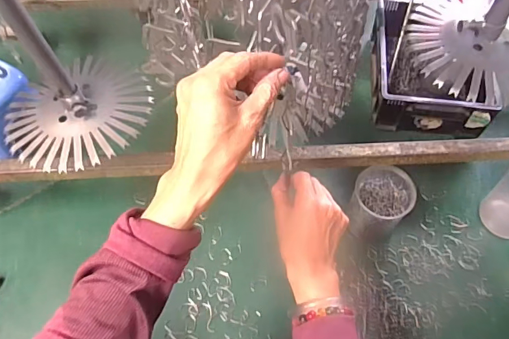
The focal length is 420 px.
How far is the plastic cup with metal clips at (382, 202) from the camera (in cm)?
79.4
